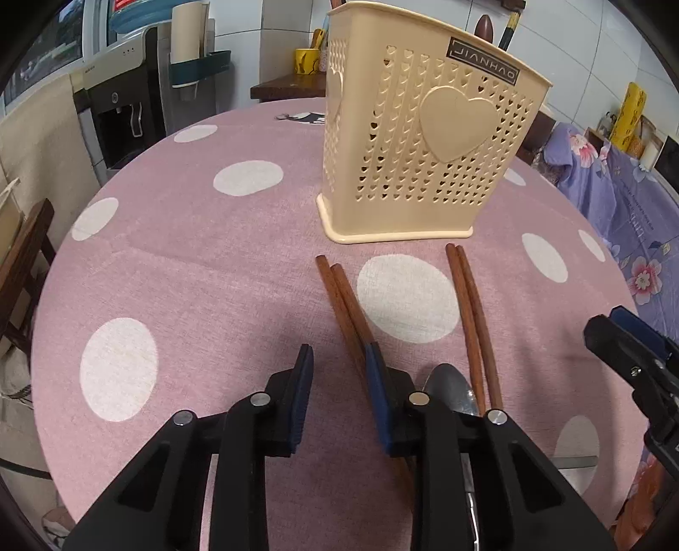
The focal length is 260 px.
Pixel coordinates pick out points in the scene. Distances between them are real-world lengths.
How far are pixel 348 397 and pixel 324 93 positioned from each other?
66.7cm

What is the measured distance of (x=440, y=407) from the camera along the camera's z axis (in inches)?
2.80

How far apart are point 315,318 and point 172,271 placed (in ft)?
0.347

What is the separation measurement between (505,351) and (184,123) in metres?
0.829

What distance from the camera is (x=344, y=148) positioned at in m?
0.128

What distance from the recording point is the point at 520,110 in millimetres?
106

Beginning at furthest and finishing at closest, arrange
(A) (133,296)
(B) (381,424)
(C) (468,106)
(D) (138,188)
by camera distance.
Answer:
(D) (138,188) > (A) (133,296) > (C) (468,106) > (B) (381,424)

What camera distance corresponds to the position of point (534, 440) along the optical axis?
10.5cm

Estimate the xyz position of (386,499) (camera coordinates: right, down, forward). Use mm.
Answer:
(22, 102, 89)

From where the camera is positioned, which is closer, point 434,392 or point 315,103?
point 434,392

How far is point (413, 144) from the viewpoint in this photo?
0.127 meters

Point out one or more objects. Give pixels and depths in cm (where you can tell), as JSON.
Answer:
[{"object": "cream perforated utensil holder", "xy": [420, 140], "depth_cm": 12.5}, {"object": "water dispenser", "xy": [127, 102]}, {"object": "metal spoon", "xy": [450, 388], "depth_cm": 11.0}, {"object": "wooden chair", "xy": [21, 259]}]

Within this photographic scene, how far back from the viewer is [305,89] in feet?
1.707

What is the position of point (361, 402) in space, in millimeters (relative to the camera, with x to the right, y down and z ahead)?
(11, 59, 119)

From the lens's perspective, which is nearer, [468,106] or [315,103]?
[468,106]

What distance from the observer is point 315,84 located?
56.5 centimetres

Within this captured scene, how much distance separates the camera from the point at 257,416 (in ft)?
0.229

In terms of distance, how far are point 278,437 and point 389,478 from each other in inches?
2.77
